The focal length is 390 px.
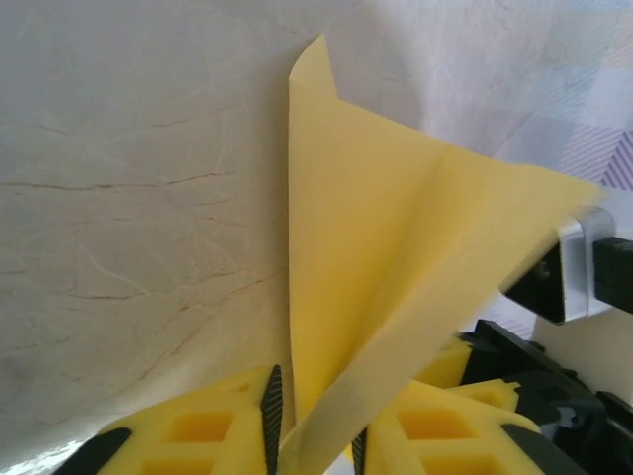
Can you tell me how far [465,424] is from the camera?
6.3cm

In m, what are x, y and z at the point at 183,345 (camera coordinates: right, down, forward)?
(-0.032, 0.027, 0.097)

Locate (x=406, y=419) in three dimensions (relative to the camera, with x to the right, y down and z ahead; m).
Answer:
(0.017, 0.032, 0.069)

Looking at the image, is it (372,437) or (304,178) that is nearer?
(372,437)

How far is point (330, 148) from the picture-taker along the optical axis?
9.3 centimetres

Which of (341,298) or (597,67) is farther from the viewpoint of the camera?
(597,67)

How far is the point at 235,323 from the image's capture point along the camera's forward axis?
0.355 ft

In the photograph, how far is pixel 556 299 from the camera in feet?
0.482

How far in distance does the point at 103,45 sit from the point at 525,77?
8.09 inches

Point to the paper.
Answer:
[376, 247]

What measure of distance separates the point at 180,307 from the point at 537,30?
0.683 ft

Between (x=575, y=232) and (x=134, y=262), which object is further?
(x=575, y=232)

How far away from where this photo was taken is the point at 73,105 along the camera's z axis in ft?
0.203

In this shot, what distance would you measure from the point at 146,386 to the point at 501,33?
0.606ft

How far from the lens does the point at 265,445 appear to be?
6.9cm

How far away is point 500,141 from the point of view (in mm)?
206

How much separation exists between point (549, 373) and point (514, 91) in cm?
13.6

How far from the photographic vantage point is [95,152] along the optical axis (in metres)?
0.067
